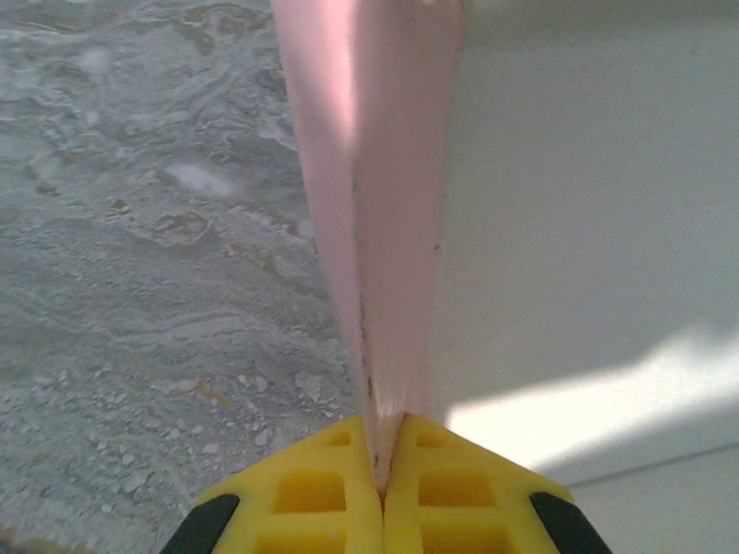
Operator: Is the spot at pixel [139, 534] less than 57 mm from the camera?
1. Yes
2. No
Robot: 2
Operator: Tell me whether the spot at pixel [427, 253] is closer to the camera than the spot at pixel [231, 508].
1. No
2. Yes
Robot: 1
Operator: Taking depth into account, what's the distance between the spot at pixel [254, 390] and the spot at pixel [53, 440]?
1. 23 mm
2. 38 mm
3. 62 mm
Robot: 3
